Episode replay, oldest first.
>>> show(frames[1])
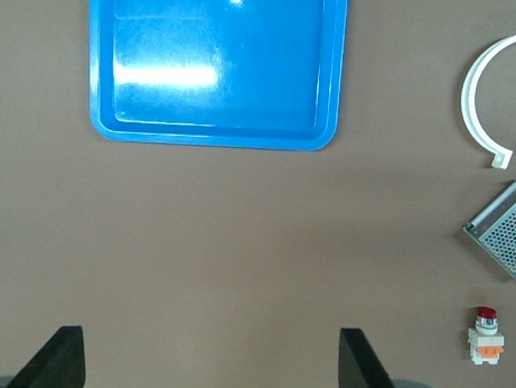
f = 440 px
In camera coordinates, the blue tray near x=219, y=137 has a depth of 58.5 centimeters.
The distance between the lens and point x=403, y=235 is 63.4 centimeters.
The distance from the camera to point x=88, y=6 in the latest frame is 57.4 centimeters.
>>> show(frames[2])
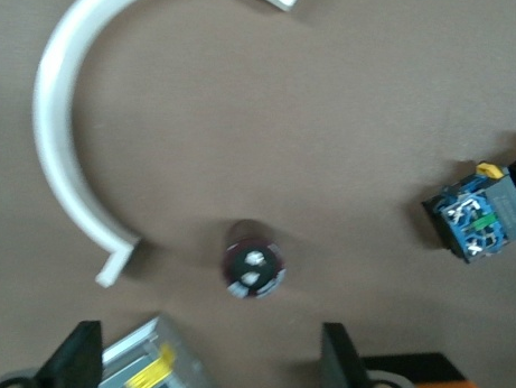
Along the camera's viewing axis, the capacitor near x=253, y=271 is 20.2 centimeters out.
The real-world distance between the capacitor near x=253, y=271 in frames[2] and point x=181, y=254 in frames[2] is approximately 6.2 centimeters.
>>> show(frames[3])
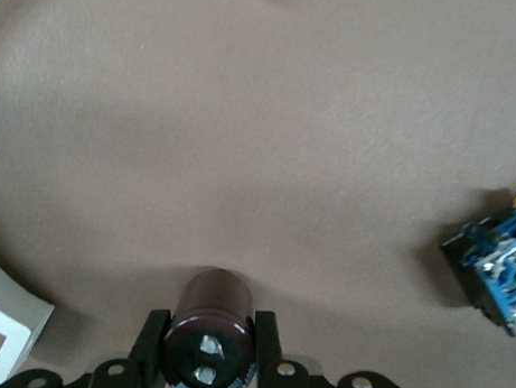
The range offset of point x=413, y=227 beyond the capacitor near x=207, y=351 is 4.7 centimeters.
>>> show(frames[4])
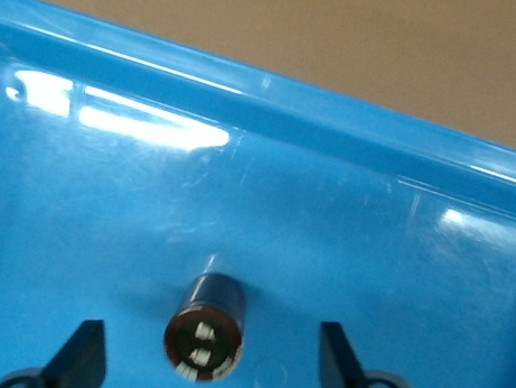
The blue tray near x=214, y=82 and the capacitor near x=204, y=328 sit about 9.4 centimeters from each other.
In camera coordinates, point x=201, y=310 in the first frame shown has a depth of 65.5 centimeters.
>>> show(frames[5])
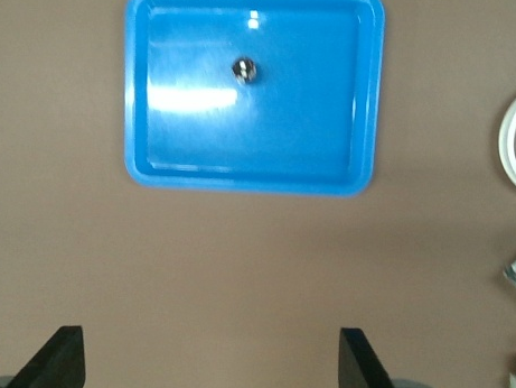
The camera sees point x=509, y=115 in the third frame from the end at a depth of 17.8 centimeters.
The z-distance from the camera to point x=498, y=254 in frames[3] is 15.4 centimeters.
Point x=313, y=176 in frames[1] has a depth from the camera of 61.8 centimeters.
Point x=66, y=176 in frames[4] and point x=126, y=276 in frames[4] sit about 5.6 centimeters from each other.
